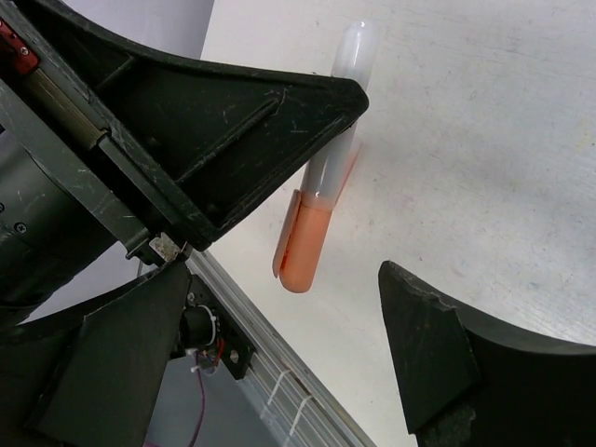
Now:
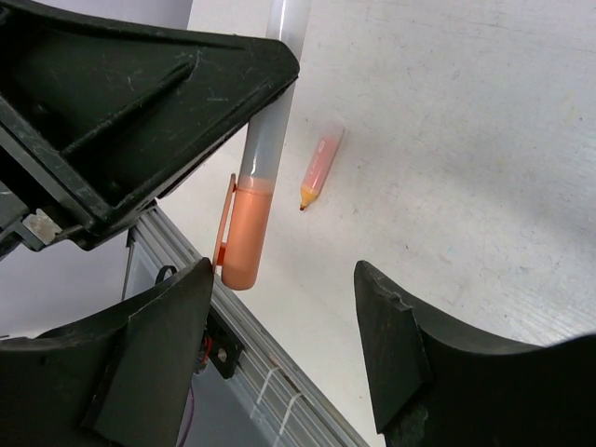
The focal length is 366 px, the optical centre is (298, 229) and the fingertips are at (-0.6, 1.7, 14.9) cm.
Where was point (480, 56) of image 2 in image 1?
[496, 79]
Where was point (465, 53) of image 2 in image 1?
[482, 76]
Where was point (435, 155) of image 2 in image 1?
[450, 172]
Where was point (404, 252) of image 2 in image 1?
[418, 264]
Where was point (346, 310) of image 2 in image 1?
[360, 317]
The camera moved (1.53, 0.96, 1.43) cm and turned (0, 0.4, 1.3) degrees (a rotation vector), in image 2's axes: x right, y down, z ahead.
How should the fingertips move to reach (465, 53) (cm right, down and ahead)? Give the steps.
In image 1: (482, 76)
Lens distortion: small
Without the rotation = (482, 76) rotated by (0, -0.4, -1.3) degrees = (475, 72)
Parallax in y = 72 - 53 = 19 px
Pixels from centre = 72 - 229 = -157 px
Depth = (focal length * move down - pixels from centre * move ahead) / parallax = (366 * 0.96 - (-157) * 1.43) / 19 = (351.36 - (-224.51)) / 19 = 575.87 / 19 = 30.3 cm
Right of the camera: about 14.0 cm
Down from the camera: about -14.7 cm
Offset = (right, down, depth) - fingertips = (14.0, -14.7, 30.3) - (-0.6, 1.7, 14.9) = (14.6, -16.4, 15.4) cm
Between the fingers? no
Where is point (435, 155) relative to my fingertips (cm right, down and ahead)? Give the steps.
In image 1: (450, 172)
Lens distortion: small
Without the rotation = (450, 172) rotated by (0, -0.4, -1.3) degrees = (446, 169)
Parallax in y = 169 - 155 = 14 px
Pixels from centre = 169 - 229 = -60 px
Depth = (focal length * move down - pixels from centre * move ahead) / parallax = (366 * 0.96 - (-60) * 1.43) / 14 = (351.36 - (-85.8)) / 14 = 437.16 / 14 = 31.2 cm
Right of the camera = (x - centre x) * depth / focal length = (435 - 298) * 31.2 / 366 = 11.7 cm
Down from the camera = (y - centre y) * depth / focal length = (155 - 229) * 31.2 / 366 = -6.3 cm
Offset = (right, down, depth) - fingertips = (11.7, -6.3, 31.2) - (-0.6, 1.7, 14.9) = (12.3, -8.0, 16.3) cm
Between the fingers? no
